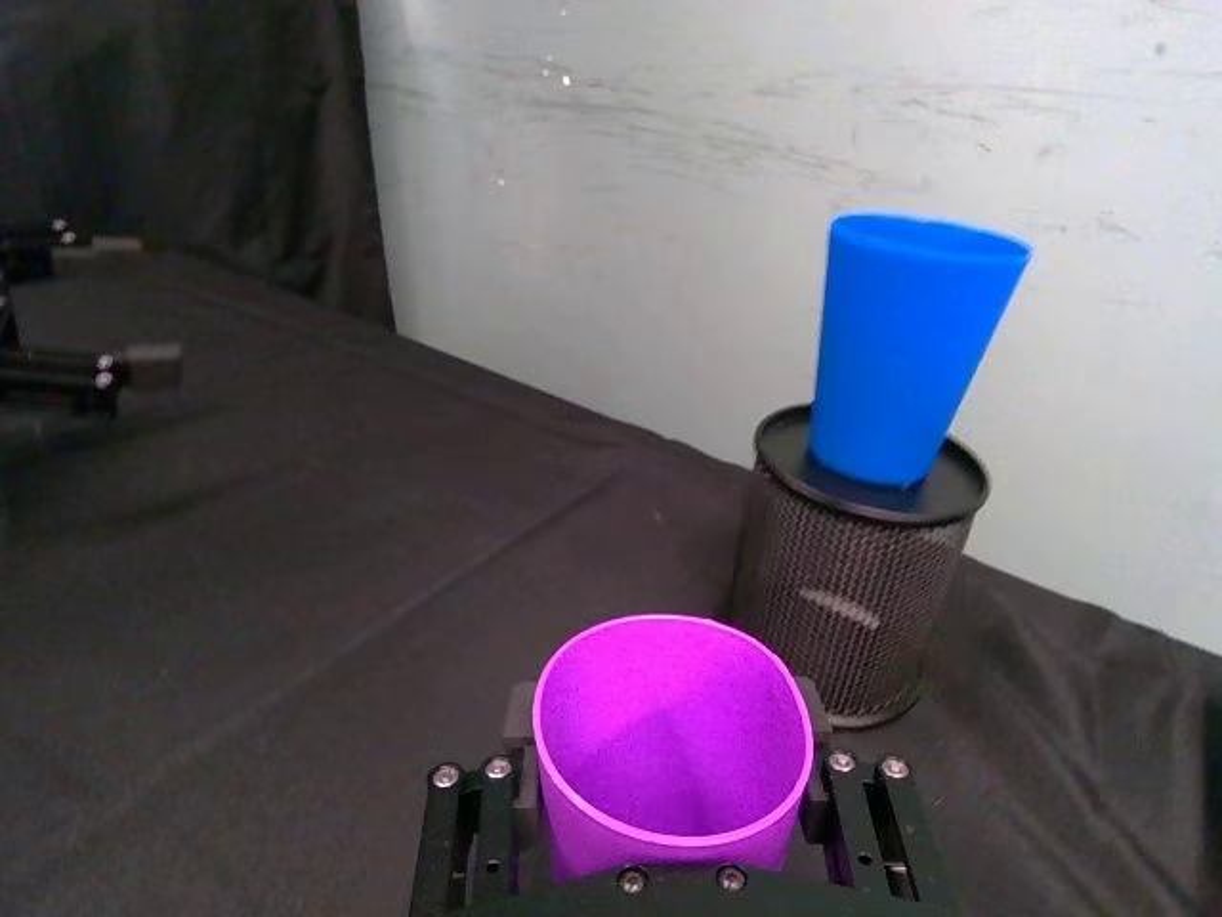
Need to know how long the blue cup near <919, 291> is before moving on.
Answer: 9.6 cm
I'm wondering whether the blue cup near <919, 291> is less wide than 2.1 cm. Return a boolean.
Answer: False
